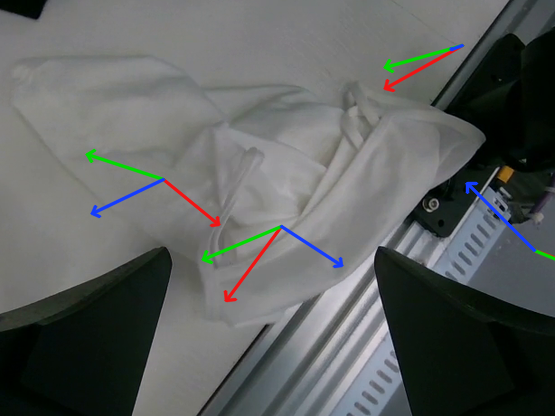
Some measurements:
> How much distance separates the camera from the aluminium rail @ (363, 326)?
0.302 meters
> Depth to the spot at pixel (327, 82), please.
0.304 meters
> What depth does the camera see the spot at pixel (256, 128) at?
0.265 meters
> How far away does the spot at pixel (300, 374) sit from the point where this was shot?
0.289 meters
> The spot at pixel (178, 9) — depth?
0.277 meters
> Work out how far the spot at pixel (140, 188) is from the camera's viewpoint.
0.262 meters
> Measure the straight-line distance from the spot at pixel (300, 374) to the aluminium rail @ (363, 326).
0.067 meters
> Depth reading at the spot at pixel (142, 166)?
0.257 meters
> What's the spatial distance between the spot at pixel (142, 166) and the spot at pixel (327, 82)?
0.167 meters
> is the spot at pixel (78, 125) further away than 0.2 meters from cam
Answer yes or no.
yes
